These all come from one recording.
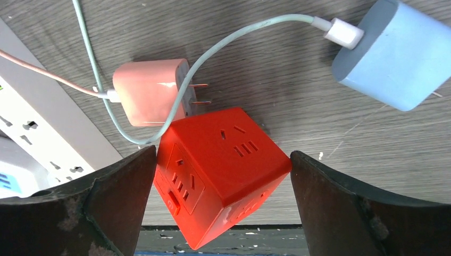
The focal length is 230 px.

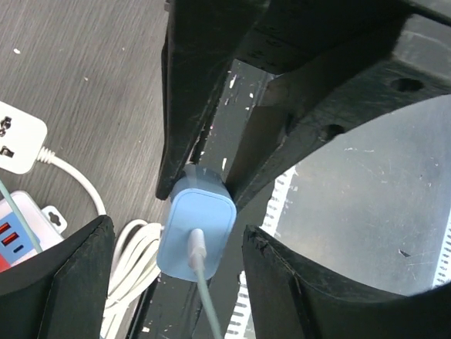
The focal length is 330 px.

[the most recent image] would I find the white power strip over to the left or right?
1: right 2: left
2

